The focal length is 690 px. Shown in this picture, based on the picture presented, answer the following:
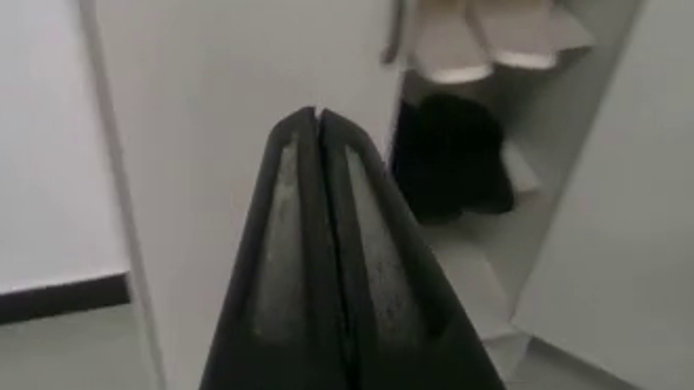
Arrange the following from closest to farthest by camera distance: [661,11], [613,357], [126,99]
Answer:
[126,99] < [661,11] < [613,357]

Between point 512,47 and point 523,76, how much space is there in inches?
7.25

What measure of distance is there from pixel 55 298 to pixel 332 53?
630 millimetres

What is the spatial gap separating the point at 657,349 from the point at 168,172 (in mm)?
549

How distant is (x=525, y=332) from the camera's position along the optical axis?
2.770 feet

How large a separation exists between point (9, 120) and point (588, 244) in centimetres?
61.1

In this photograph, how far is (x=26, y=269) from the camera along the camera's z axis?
85.9cm

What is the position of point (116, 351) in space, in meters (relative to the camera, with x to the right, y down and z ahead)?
(-0.313, 0.211, 0.909)

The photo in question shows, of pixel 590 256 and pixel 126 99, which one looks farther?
pixel 590 256

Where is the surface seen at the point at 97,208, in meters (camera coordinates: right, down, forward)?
(-0.310, 0.017, 0.823)

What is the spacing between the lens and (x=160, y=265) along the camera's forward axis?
559 millimetres

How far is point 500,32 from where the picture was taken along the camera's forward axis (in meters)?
0.60

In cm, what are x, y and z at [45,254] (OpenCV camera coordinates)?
(-39.1, 7.8, 85.2)

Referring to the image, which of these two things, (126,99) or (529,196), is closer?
(126,99)

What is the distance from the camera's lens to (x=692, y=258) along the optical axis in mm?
674

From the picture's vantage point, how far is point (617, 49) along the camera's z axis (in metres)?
0.61

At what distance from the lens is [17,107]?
2.271 feet

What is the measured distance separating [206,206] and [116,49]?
162 mm

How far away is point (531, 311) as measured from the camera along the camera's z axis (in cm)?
81.4

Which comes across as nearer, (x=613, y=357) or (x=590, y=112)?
(x=590, y=112)

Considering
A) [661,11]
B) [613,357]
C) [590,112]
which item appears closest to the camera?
[661,11]

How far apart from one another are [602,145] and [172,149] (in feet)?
1.25

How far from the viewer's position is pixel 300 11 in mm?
437
